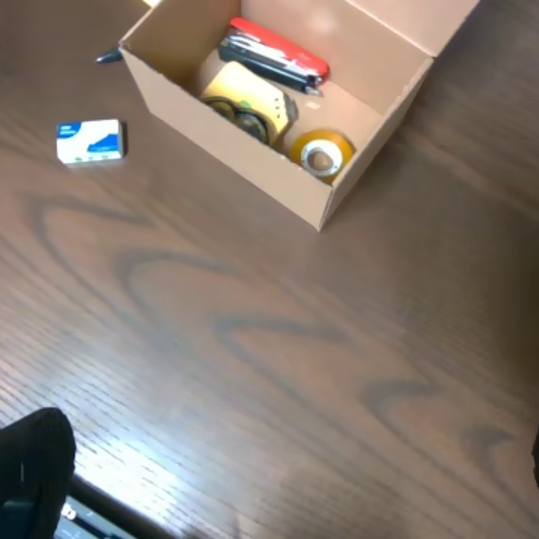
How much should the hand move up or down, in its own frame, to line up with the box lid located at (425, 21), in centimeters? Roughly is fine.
Up: 9 cm
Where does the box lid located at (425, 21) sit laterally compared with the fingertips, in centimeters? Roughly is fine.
Right: 10 cm
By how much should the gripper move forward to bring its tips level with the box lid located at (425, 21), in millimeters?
340 mm
